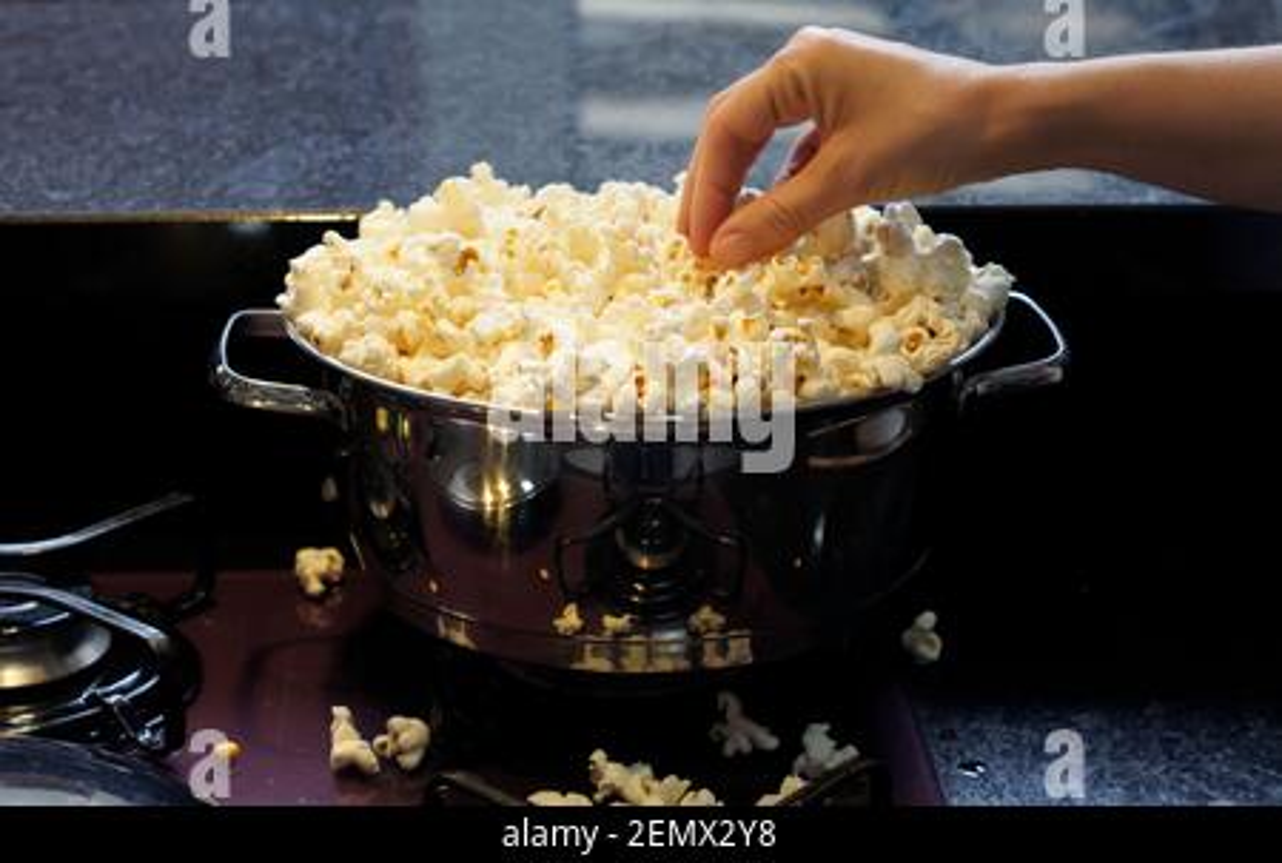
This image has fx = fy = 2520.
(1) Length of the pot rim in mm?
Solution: 256
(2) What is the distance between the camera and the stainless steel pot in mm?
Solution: 943
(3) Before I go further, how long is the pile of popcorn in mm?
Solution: 278
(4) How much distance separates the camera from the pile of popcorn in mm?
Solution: 991
